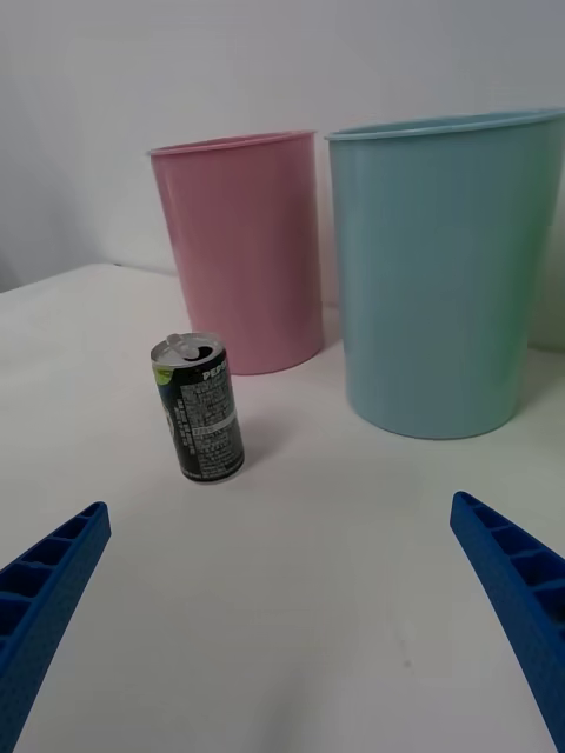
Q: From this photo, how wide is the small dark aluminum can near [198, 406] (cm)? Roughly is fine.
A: 5 cm
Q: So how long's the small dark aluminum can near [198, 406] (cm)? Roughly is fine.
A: 11 cm
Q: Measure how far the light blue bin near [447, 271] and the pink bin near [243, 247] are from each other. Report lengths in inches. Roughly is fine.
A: 8 in
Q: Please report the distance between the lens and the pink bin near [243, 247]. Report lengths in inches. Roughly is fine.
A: 17 in
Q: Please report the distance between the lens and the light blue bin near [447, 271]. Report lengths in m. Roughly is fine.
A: 0.30 m
